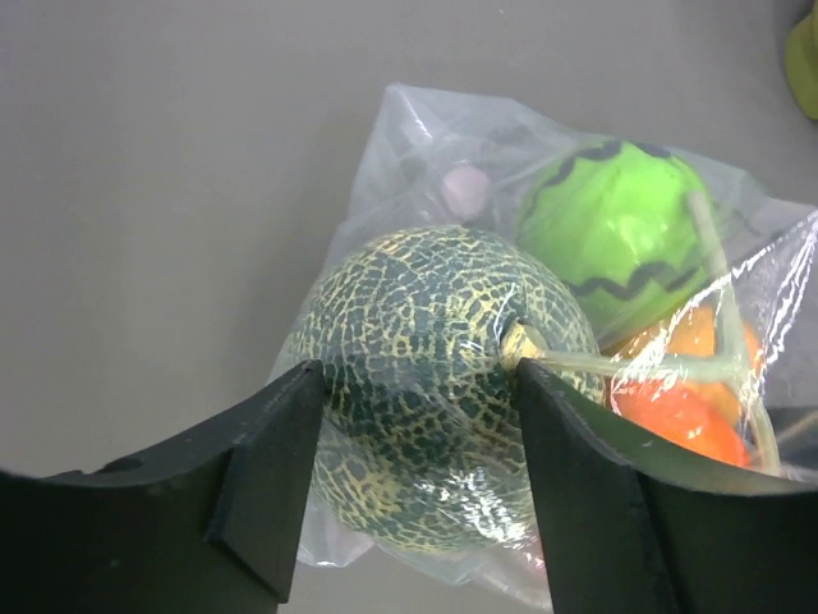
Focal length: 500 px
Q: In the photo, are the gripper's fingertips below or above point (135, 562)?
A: above
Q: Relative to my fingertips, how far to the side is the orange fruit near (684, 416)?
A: 9.9 cm right
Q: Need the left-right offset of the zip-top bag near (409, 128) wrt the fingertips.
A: 0.6 cm left
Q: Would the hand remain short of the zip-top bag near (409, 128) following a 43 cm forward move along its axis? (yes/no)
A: no
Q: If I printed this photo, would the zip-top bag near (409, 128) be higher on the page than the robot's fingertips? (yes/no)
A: yes
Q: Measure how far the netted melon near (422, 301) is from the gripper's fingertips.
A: about 2.2 cm
